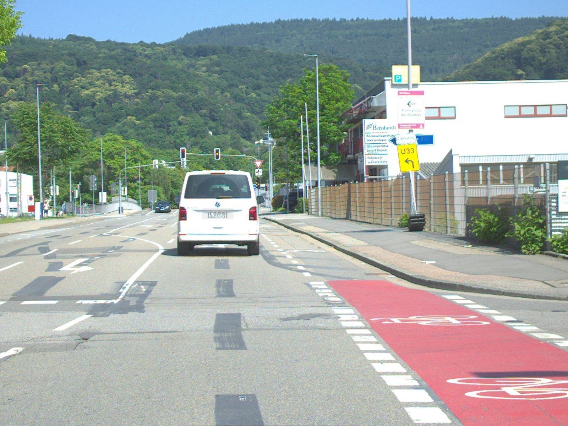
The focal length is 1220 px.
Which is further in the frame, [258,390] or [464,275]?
[464,275]

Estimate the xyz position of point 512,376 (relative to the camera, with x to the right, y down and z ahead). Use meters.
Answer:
(1.81, 1.29, 9.70)

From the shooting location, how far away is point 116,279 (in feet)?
67.1

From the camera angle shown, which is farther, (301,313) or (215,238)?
(215,238)

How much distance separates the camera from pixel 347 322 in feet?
45.5

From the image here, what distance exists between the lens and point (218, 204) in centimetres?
2702

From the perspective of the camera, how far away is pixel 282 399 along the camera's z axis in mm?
8598

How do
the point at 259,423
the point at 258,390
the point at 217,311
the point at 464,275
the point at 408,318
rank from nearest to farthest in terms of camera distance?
the point at 259,423 → the point at 258,390 → the point at 408,318 → the point at 217,311 → the point at 464,275

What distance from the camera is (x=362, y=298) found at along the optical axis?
56.0 ft

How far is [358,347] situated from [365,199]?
4193 cm

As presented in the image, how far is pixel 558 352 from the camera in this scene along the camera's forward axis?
439 inches

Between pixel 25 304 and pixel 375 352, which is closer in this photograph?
pixel 375 352

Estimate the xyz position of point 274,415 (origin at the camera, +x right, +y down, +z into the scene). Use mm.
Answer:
(-60, 1330, 8051)

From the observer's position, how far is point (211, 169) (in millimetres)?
27226

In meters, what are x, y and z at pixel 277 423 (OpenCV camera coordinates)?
(-0.04, 1.35, 7.86)

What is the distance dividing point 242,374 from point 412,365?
153 centimetres

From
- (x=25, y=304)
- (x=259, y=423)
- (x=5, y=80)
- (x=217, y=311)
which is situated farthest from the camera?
(x=5, y=80)

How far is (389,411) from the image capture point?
26.7ft

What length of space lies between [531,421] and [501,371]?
6.94 feet

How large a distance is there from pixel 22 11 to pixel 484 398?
121 feet

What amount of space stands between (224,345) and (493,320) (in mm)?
3696

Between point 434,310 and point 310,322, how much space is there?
210 centimetres

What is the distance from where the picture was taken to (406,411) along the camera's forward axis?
8.18 metres
